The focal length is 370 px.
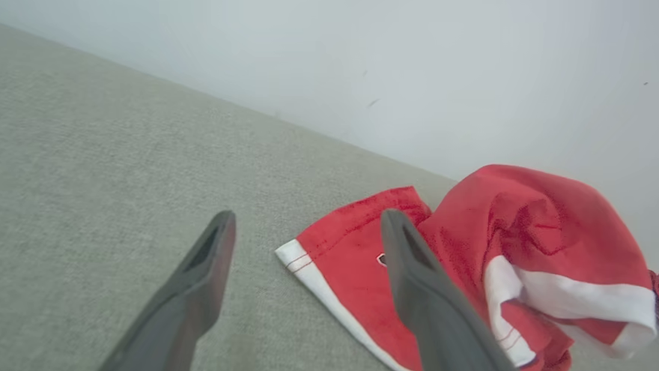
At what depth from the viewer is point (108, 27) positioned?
0.43 meters

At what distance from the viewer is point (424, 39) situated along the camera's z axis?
1.626 feet

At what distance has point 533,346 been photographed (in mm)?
203

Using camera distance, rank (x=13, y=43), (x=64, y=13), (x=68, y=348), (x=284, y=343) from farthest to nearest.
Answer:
(x=64, y=13), (x=13, y=43), (x=284, y=343), (x=68, y=348)

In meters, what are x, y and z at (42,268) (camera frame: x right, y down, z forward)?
(-0.126, 0.036, 0.146)

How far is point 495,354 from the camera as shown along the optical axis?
0.07 meters

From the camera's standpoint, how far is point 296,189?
0.896 ft

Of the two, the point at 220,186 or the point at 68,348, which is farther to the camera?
the point at 220,186

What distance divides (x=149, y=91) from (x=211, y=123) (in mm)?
57

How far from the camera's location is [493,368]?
0.208 ft

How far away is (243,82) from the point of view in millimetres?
496

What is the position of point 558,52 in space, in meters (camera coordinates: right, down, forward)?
(0.322, -0.187, 0.534)

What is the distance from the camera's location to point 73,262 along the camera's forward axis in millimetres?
154

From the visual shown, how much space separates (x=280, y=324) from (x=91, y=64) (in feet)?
0.86

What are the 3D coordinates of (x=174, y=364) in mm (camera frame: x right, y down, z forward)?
(-29, 34, 64)

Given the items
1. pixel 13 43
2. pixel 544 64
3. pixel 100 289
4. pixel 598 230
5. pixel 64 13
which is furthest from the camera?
pixel 544 64

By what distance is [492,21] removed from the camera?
0.49 m

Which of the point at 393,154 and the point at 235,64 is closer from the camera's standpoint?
the point at 235,64

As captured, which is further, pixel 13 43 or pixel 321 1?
pixel 321 1

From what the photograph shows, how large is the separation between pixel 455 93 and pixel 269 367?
49.5 cm

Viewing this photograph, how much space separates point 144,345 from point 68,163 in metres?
0.18

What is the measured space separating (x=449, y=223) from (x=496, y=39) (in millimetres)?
370
